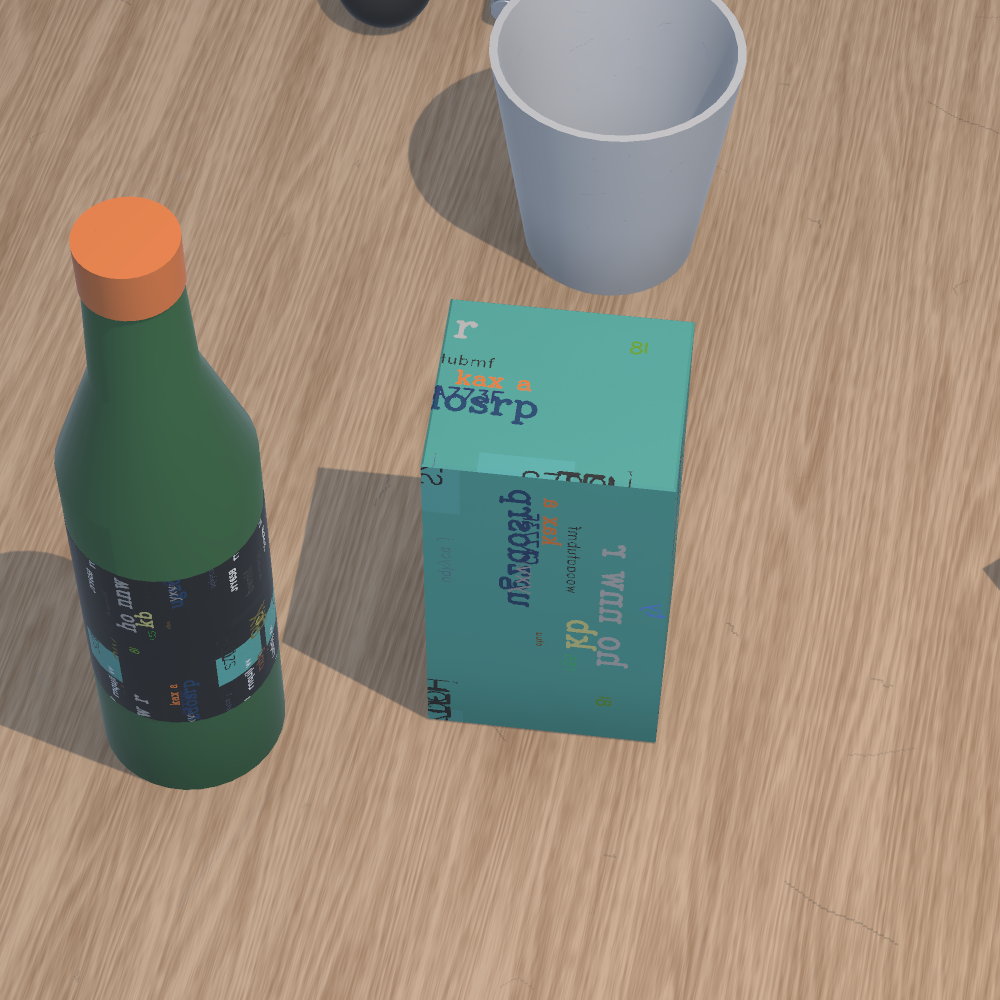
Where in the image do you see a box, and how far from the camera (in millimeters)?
(553, 517), 870 millimeters

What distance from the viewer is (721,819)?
94.2 cm

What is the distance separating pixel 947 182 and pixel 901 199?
20 millimetres

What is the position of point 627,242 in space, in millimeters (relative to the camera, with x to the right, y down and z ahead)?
(46, -93, 1050)

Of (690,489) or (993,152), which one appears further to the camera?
(993,152)

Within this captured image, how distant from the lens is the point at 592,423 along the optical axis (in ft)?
2.845

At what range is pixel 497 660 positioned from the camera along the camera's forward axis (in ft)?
3.060

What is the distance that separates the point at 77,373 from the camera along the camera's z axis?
1.056 meters

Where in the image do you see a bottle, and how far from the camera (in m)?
[165,517], 0.836 m

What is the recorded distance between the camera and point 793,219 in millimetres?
1103

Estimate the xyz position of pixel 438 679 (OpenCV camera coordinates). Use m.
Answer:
(-0.020, 0.058, 0.946)

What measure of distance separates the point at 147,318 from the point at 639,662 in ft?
0.715

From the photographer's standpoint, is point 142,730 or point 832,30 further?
point 832,30

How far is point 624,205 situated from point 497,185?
97 mm

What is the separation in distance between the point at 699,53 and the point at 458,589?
0.257 metres

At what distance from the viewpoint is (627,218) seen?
103.7cm

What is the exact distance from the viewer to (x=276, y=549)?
1.008 m

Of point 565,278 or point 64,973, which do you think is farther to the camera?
point 565,278

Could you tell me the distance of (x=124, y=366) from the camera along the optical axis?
0.803 m
